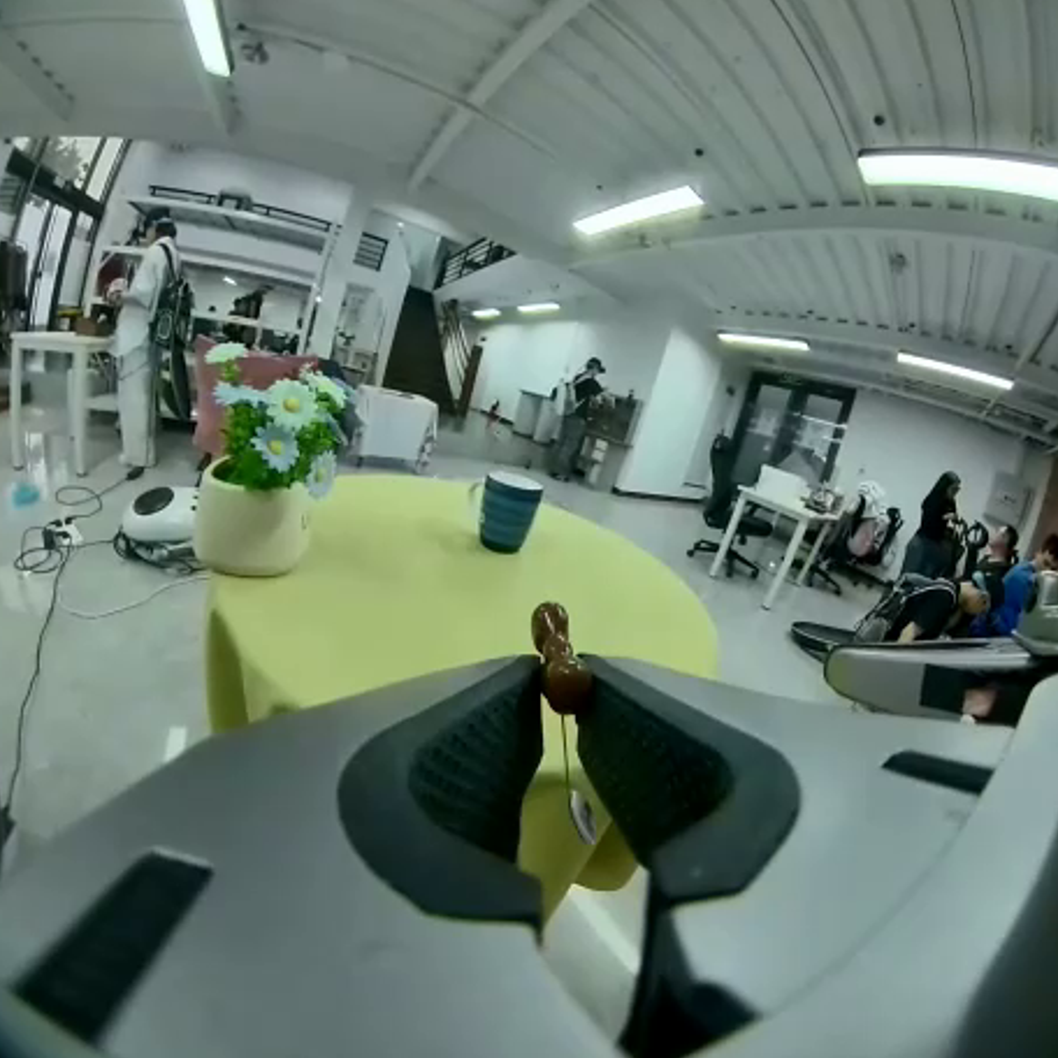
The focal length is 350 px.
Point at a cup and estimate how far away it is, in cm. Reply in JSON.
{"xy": [509, 513], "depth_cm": 45.2}
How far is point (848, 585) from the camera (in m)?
3.684
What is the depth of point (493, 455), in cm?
502.2
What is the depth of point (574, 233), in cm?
378.3
